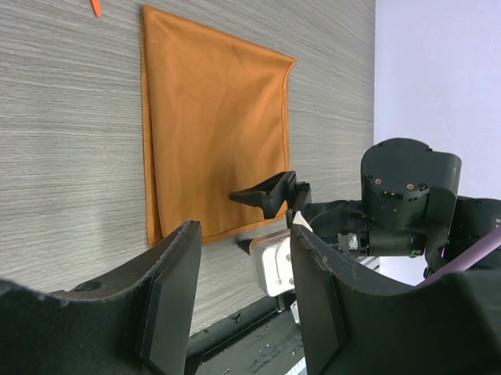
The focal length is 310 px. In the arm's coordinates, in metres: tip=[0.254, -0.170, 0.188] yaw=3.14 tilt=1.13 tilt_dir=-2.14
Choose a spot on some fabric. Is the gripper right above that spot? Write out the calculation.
Fabric: pixel (216, 126)
Spot straight below the gripper: (91, 209)
Gap right in the picture ~ 0.143 m
Gap up in the picture ~ 0.090 m
Picture right, in the arm's axes = (cos(yaw), sin(yaw)) = (cos(3.14), sin(3.14)) = (-1.000, 0.002)
Picture up, in the arm's axes = (-sin(yaw), cos(yaw)) = (-0.002, -1.000)
Move = gap right * picture right + gap up * picture up = 0.143 * (-1.000, 0.002) + 0.090 * (-0.002, -1.000) = (-0.143, -0.090) m
Goal = tip + move = (0.254, -0.170) + (-0.143, -0.090) = (0.111, -0.260) m
Distance to move = sqrt((-0.143)**2 + (-0.090)**2) = 0.169 m
Lined up (within 0.02 m)? 0.169 >= 0.02, so no
